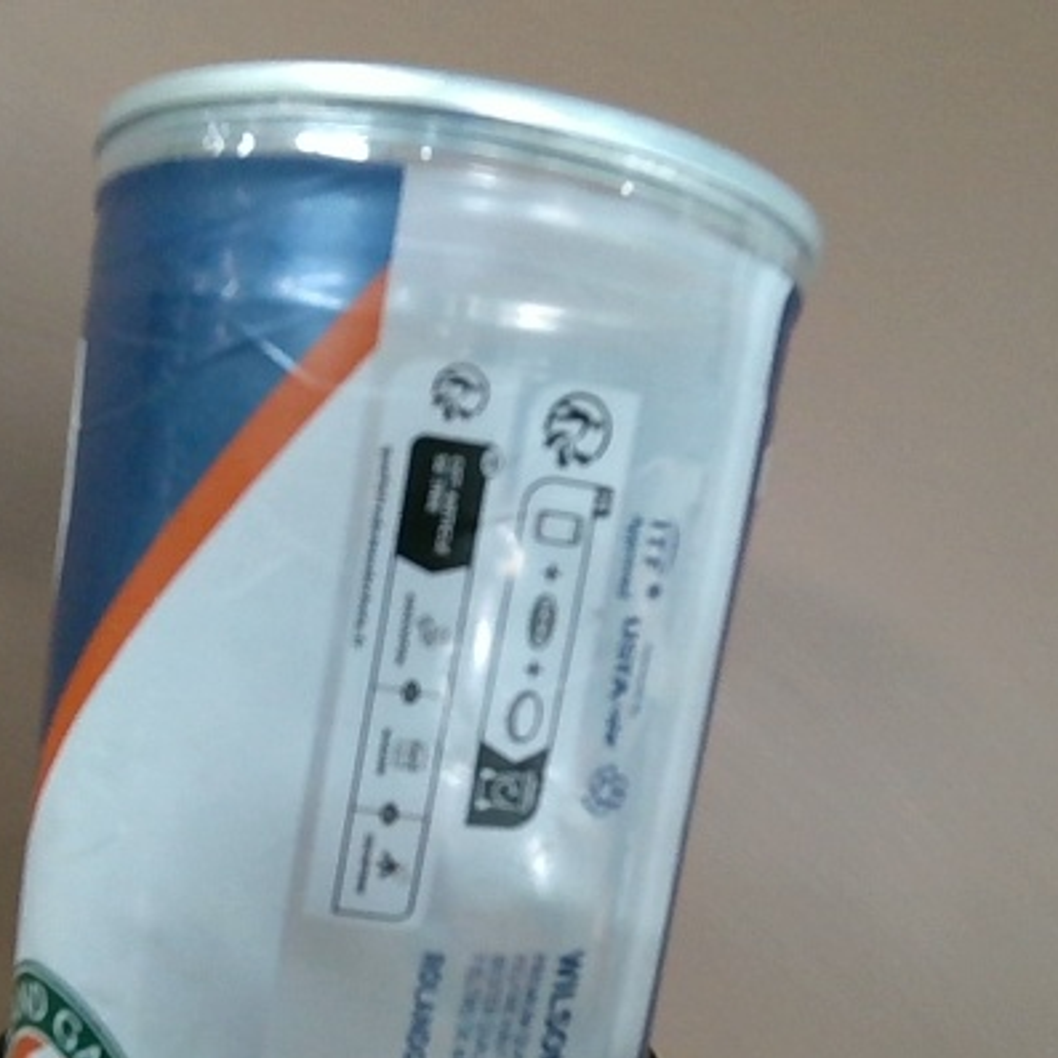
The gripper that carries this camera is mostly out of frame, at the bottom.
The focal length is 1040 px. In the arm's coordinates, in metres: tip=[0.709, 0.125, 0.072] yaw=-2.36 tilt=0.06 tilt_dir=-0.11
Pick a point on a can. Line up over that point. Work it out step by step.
Can: pixel (433, 345)
Spot straight below the gripper: (358, 876)
Gap right in the picture: about 0.016 m
Gap up in the picture: about 0.090 m
Picture right, in the arm's axes = (cos(yaw), sin(yaw)) = (cos(-2.36), sin(-2.36)) = (-0.710, -0.704)
Picture up, in the arm's axes = (-sin(yaw), cos(yaw)) = (0.704, -0.710)
Move = gap right * picture right + gap up * picture up = 0.016 * (-0.710, -0.704) + 0.090 * (0.704, -0.710) = (0.052, -0.075) m
Target = tip + move = (0.709, 0.125) + (0.052, -0.075) = (0.761, 0.050) m
Length of the move = sqrt(0.052^2 + (-0.075)^2) = 0.091 m
Lined up already (within 0.02 m)? 0.091 >= 0.02, so no
